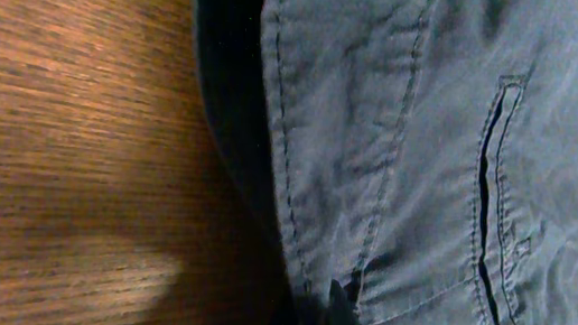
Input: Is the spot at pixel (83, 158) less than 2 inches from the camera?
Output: No
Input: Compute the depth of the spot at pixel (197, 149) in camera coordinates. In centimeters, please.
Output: Around 9.1 centimeters
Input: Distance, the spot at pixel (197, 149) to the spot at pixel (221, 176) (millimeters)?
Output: Around 9 millimeters
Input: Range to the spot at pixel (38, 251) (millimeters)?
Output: Around 71 millimeters
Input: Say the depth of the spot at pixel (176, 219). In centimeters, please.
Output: Around 8.7 centimeters
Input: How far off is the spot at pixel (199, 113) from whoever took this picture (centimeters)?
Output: Around 9.2 centimeters
